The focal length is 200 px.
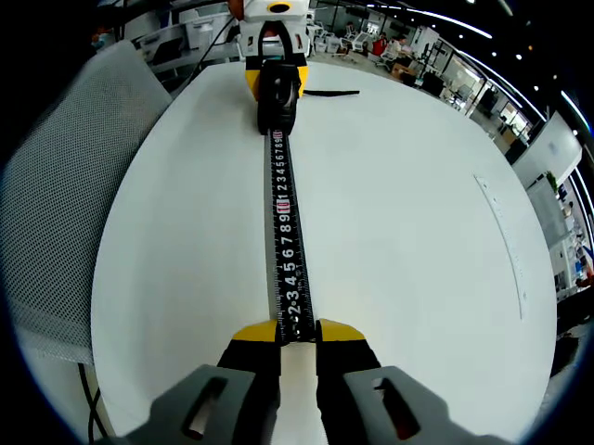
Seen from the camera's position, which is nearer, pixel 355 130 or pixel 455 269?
pixel 455 269

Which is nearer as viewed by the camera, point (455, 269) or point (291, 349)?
point (291, 349)

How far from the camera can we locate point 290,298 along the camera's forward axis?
0.120 meters

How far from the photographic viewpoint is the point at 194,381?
4.5 cm

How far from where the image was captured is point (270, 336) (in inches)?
3.32

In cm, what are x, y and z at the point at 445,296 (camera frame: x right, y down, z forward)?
(14.6, 6.7, 14.8)

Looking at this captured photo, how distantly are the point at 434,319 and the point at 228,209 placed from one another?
0.213 m

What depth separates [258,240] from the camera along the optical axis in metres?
0.152

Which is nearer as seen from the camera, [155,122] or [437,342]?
[437,342]

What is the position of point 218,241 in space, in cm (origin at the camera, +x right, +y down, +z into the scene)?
(-6.4, 1.0, 14.7)

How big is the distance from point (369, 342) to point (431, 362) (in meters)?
0.075

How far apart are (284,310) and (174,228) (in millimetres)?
116

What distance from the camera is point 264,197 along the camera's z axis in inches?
6.68

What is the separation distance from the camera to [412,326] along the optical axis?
5.20 inches

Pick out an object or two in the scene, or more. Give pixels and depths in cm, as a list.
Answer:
- blade [285, 250]: 13.6 cm
- case [277, 93]: 17.4 cm

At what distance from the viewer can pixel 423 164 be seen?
23.8cm

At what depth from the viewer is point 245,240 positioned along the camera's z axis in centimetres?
15.1

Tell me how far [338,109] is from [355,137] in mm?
79
